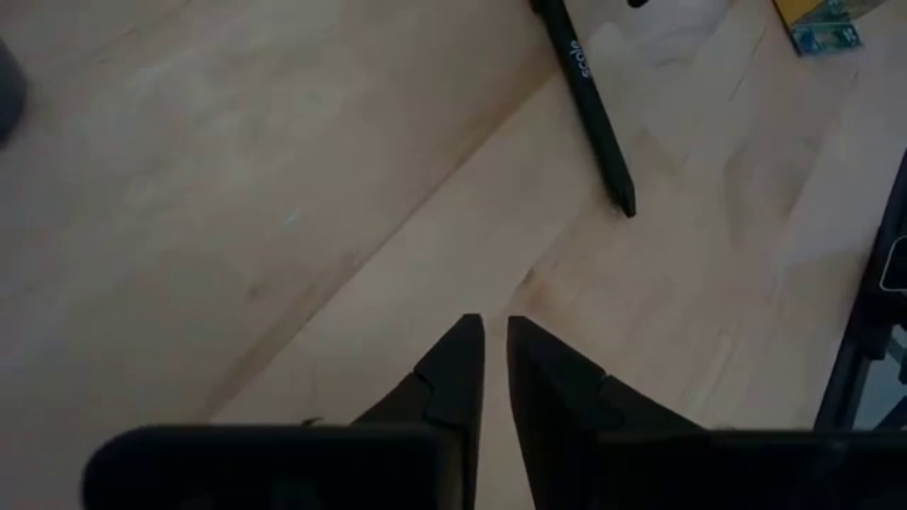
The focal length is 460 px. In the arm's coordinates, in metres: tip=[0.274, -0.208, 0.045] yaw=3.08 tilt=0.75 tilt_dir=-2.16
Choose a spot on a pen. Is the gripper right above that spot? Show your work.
Pen: pixel (595, 98)
Where the gripper would land: (421, 355)
Error right in the image ≈ 0.074 m
Error up in the image ≈ 0.113 m
Image right, in the arm's axes = (cos(yaw), sin(yaw)) = (cos(3.08), sin(3.08)) = (-0.998, 0.062)
Image up, in the arm's axes = (-sin(yaw), cos(yaw)) = (-0.062, -0.998)
Move = error right × image right + error up × image up = 0.074 × (-0.998, 0.062) + 0.113 × (-0.062, -0.998) = (-0.081, -0.108) m
Goal = tip + move = (0.274, -0.208) + (-0.081, -0.108) = (0.193, -0.316) m
Distance to move = √((-0.081)² + (-0.108)²) = 0.135 m
Lined up (within 0.02 m)? 0.135 ≥ 0.02, so no
